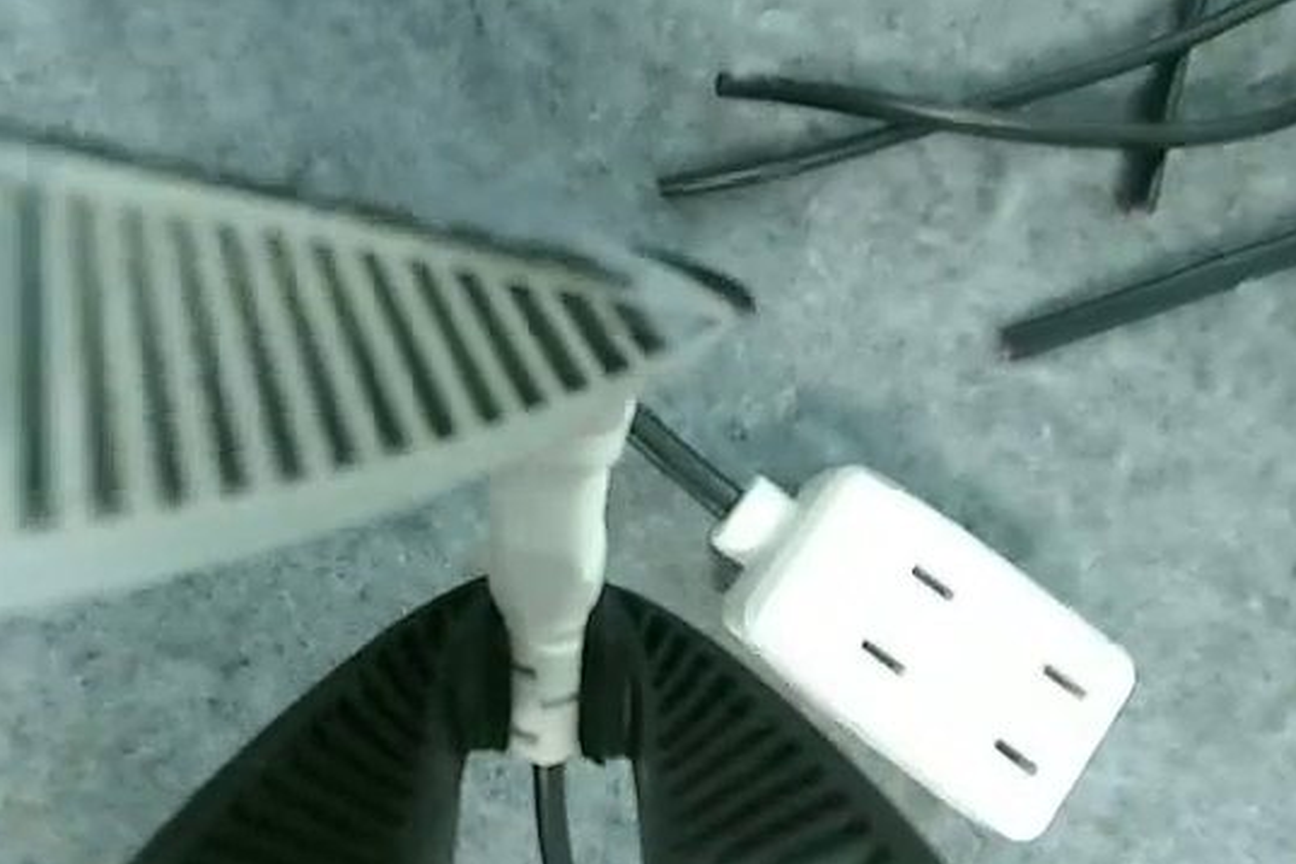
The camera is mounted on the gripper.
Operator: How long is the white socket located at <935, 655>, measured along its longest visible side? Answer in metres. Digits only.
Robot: 0.050
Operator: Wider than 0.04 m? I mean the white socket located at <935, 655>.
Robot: No
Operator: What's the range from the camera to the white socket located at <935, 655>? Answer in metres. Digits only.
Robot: 0.139
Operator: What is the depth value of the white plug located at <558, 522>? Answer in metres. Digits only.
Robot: 0.092
